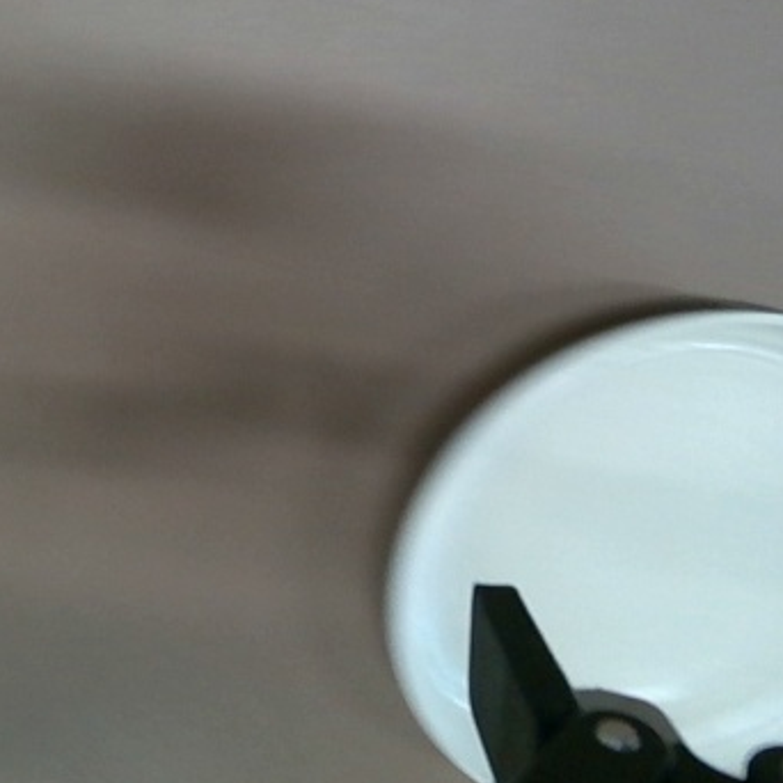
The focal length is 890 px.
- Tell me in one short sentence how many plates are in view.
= There is one plate in view.
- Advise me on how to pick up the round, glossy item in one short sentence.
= Grip it gently by the rim and keep it level as you lift.
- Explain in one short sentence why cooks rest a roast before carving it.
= Resting helps the meat hold on to its juices when it is cut.
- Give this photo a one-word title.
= Plate
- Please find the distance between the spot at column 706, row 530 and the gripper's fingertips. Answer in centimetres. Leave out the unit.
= 21.4
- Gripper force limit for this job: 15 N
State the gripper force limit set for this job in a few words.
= 15 N
